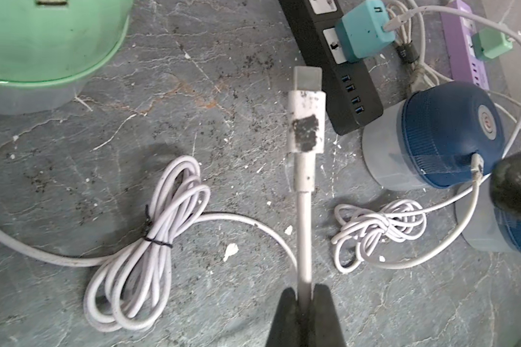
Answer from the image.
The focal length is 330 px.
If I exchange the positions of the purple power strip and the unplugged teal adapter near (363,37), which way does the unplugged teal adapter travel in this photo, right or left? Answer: right
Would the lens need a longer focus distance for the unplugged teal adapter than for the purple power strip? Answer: no
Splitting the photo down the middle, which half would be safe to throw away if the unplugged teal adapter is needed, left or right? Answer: left
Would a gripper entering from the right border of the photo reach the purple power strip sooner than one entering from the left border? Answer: yes
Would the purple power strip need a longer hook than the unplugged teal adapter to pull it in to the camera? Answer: yes
